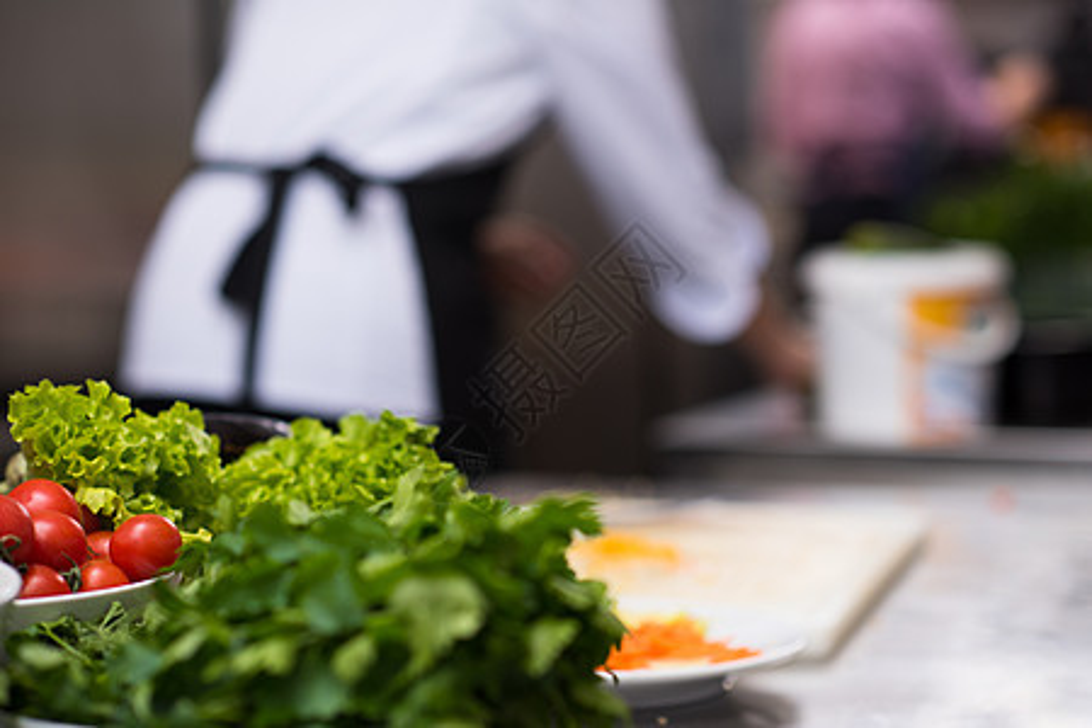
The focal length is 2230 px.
Operator: Which is at a greater distance from the camera, the black apron or the white plastic bucket?
Robot: the white plastic bucket
Operator: Figure out whether the white plate at [704, 673] or the white cutting board is nearer the camera.
Robot: the white plate
Operator: How long is the red cherry tomato at [47, 498] physically? A rough figure will do. Don't use digits.
Robot: five centimetres
Operator: What depth would a depth sensor at the camera report for the red cherry tomato at [47, 498]? A rough figure will do. Don't use digits.
Robot: one hundred fifty-five centimetres
